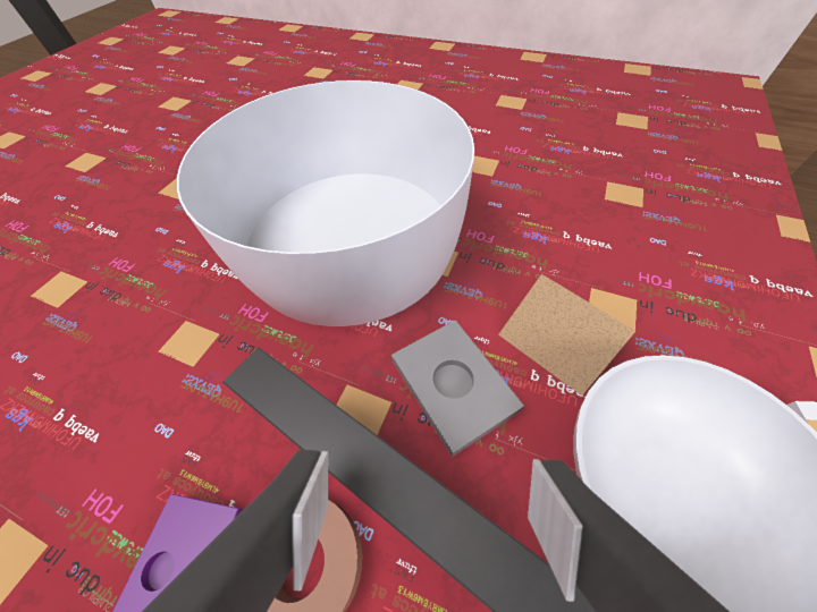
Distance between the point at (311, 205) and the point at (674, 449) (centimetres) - 37.4 cm
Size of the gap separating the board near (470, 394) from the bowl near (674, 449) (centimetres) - 3.4 cm
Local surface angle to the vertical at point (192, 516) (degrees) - 90 deg
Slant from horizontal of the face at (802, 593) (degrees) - 54 deg
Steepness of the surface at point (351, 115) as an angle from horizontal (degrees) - 88 deg
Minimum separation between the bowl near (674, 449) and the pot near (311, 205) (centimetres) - 13.5 cm
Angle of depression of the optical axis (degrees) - 55 deg
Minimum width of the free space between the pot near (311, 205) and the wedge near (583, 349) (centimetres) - 6.9 cm
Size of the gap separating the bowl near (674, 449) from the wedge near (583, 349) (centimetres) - 1.5 cm
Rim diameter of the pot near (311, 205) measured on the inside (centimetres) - 22.1 cm
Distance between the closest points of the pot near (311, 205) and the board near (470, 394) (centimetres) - 3.4 cm
